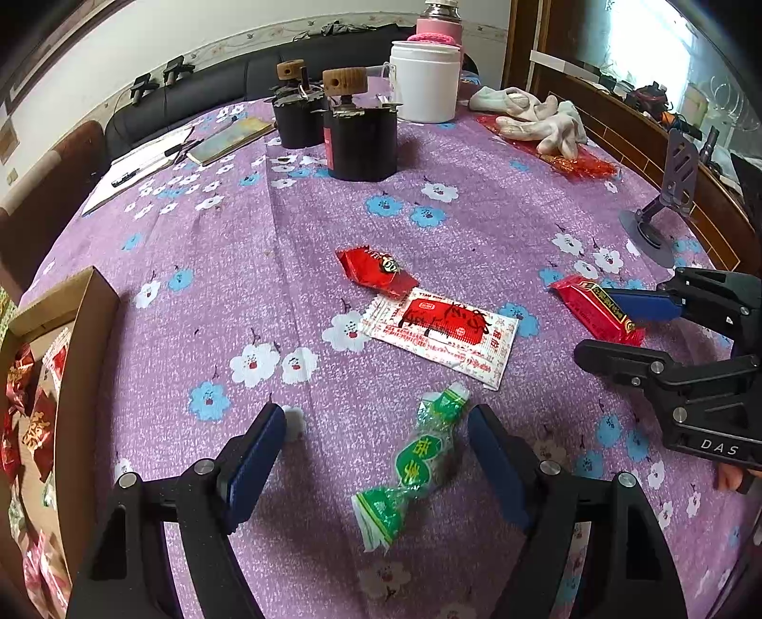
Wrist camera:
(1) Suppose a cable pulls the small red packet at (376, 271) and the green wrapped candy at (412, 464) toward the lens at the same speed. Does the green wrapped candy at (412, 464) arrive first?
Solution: Yes
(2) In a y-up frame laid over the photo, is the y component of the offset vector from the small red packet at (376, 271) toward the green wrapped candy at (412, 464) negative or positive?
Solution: Negative
